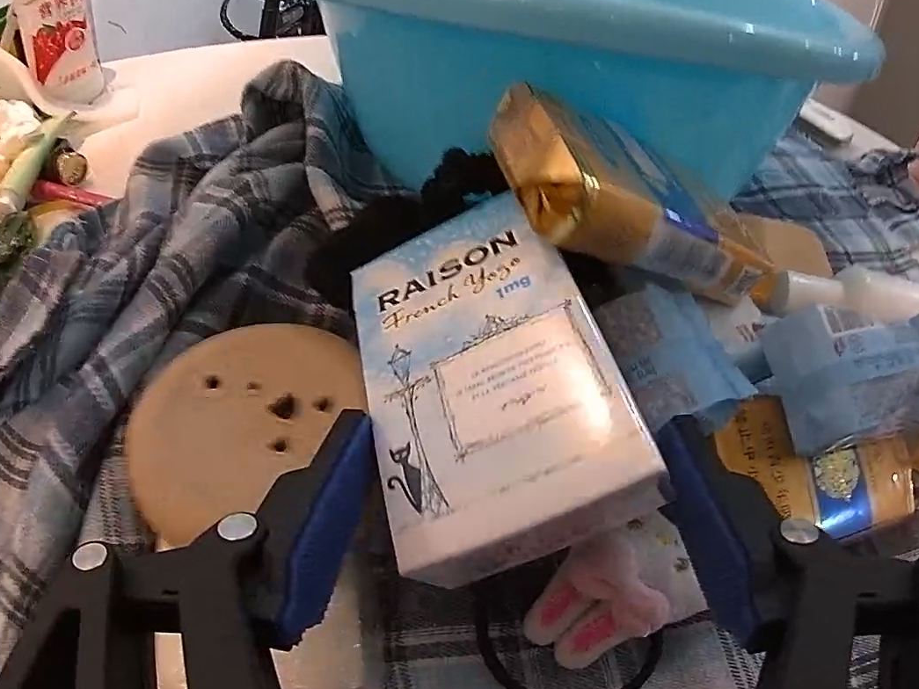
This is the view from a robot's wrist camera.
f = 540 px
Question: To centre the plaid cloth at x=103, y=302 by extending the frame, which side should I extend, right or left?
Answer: left

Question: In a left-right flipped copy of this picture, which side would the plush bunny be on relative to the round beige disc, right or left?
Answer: left

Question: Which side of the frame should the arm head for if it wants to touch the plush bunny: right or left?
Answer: right

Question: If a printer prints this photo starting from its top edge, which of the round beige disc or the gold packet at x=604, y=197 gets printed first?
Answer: the gold packet

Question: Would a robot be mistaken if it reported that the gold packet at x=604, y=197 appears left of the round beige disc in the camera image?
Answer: yes

